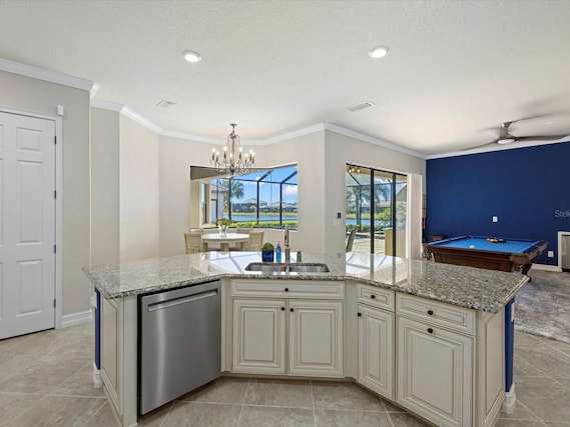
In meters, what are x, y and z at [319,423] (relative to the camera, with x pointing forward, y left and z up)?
(1.86, -0.21, -1.35)

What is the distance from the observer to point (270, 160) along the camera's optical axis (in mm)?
6270

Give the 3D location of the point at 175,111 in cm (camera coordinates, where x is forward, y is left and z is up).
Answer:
(446, 172, 161)

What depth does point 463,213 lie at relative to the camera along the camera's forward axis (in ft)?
25.4

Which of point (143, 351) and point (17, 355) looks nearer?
point (143, 351)

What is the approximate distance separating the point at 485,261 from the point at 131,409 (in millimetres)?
4883

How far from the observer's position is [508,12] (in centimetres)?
227

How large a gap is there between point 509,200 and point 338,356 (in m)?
7.05

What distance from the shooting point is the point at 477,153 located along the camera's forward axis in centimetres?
750

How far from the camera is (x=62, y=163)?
10.3ft

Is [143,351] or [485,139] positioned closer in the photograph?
[143,351]

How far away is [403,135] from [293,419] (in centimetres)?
561

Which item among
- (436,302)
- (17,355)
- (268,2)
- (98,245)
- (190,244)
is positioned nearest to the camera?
(436,302)

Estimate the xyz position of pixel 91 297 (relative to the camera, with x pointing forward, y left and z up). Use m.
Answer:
(3.53, 2.45, -1.06)

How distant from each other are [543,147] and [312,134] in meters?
5.36

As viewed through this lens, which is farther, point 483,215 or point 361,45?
point 483,215

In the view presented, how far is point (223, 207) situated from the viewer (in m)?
6.94

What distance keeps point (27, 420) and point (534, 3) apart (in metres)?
4.53

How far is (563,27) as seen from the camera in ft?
8.18

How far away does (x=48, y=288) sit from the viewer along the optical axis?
3075mm

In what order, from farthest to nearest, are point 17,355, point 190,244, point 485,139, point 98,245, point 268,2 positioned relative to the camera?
point 485,139
point 190,244
point 98,245
point 17,355
point 268,2

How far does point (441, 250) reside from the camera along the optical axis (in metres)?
4.96

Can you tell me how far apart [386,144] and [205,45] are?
5.00 meters
